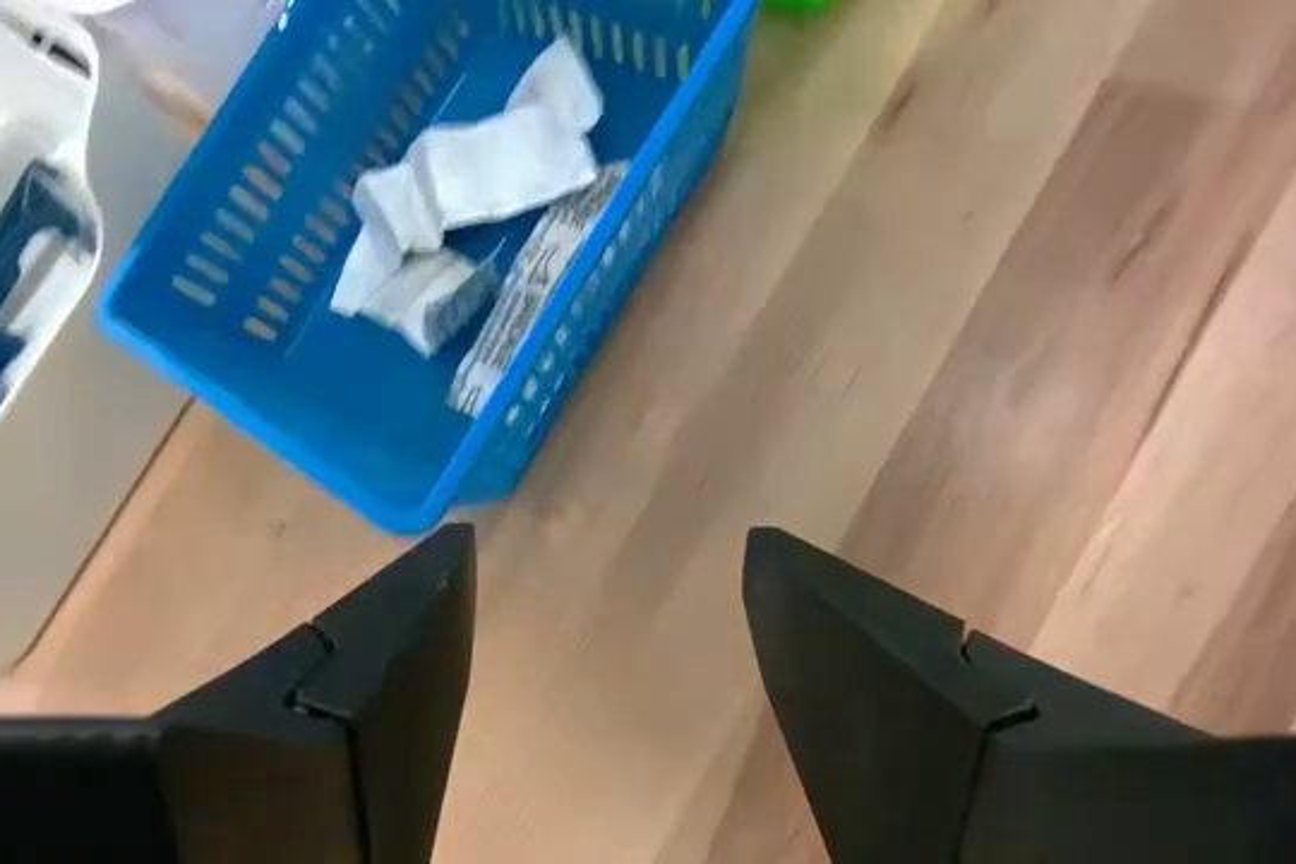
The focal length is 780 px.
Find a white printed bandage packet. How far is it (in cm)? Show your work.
Pixel: (483, 358)
Edges: (456, 406), (587, 188)
Size in the image = sqrt((587 - 456)^2 + (406 - 188)^2) = 254 px
Physical size ≈ 6.9 cm
Depth = focal length * physical size / size in the image = 780 * 6.9 / 254 = 21.2 cm
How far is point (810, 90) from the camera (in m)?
0.213
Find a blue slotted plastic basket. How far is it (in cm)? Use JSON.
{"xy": [373, 68], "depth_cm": 22.1}
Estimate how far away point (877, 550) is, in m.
0.181
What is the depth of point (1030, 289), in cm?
18.4
